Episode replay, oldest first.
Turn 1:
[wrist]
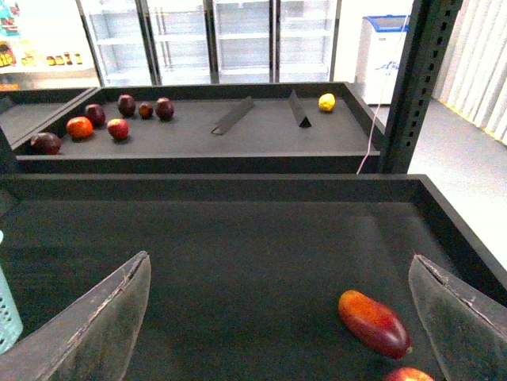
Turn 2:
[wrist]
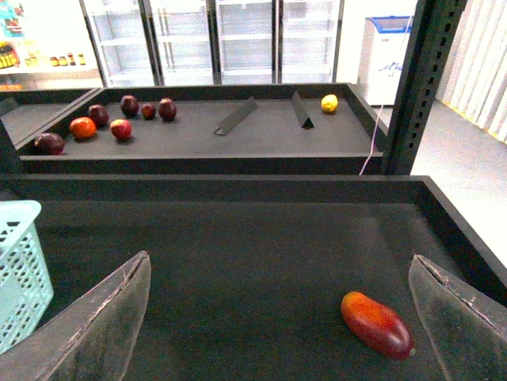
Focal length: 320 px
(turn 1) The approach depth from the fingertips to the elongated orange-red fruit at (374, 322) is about 237 millimetres.
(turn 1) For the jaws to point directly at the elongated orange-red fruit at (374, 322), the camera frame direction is down.
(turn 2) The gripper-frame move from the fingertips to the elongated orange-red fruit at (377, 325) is 176 millimetres right, 335 millimetres down and 232 millimetres forward.
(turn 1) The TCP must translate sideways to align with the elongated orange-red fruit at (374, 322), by 173 millimetres right.
